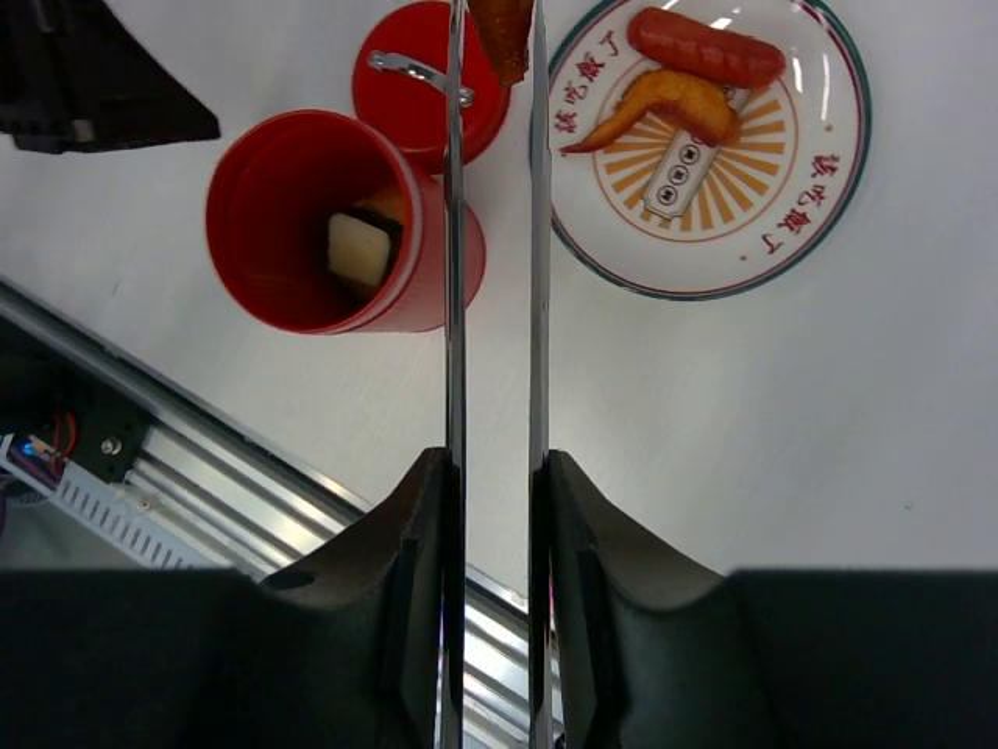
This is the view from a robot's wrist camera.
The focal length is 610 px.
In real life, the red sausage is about 9cm long.
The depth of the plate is 39cm.
